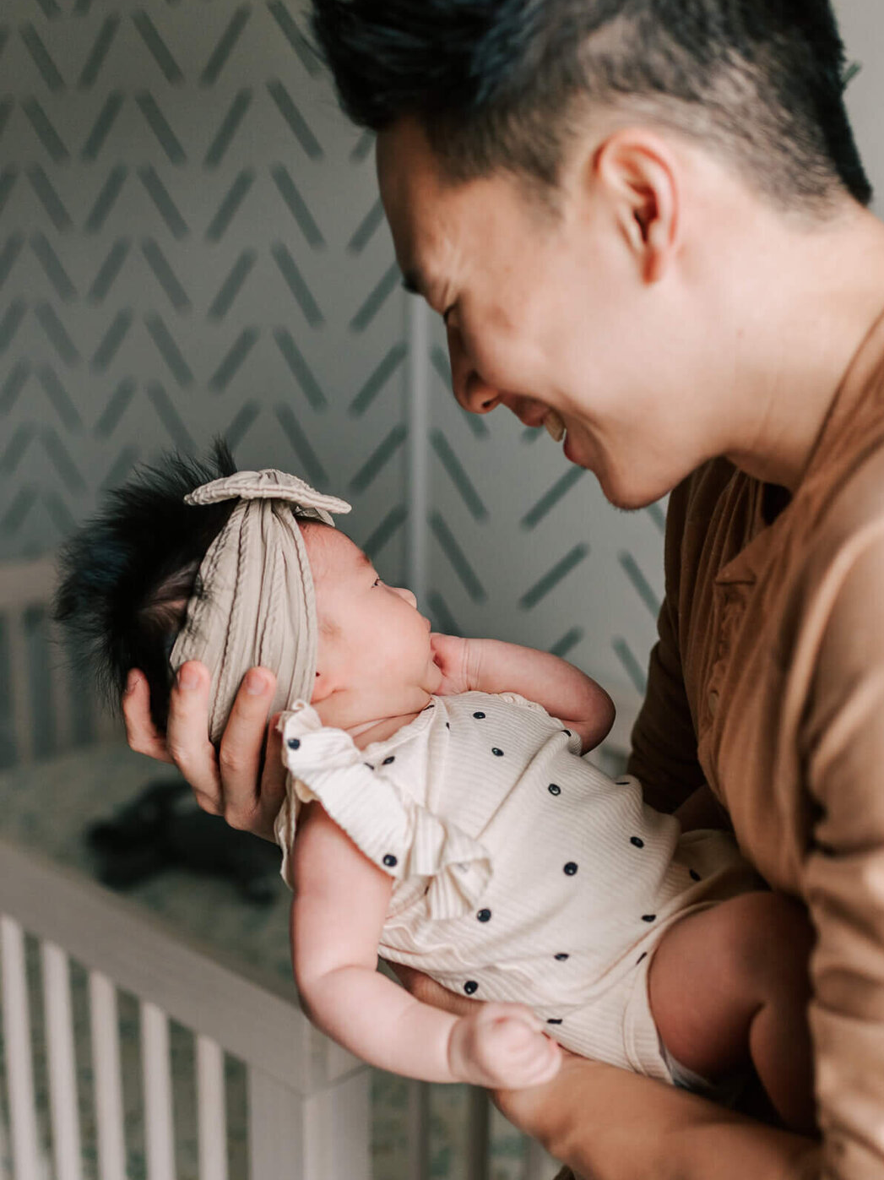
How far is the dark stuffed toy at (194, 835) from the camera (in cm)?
203.7
